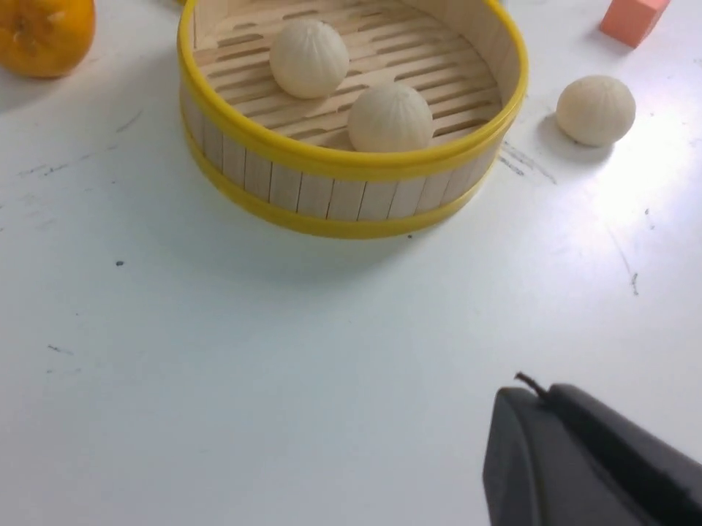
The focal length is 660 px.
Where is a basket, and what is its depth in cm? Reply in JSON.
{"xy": [353, 164], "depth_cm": 36.0}
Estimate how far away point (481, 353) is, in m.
0.372
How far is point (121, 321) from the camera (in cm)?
36.6
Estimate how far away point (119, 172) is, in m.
0.430
